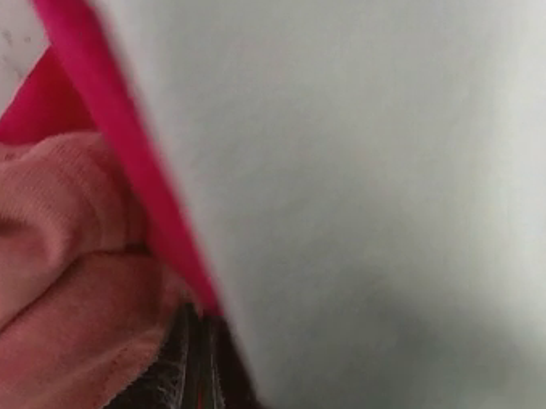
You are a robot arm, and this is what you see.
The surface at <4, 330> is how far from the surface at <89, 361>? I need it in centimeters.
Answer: 1.8 cm
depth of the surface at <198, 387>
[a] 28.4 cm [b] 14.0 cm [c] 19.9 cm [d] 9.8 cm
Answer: d
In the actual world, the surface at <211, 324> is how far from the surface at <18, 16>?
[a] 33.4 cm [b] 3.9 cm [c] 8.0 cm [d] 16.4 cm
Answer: c
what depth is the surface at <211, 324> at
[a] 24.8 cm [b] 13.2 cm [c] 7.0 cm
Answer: b
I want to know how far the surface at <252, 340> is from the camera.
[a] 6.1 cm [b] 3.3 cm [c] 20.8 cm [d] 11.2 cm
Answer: d
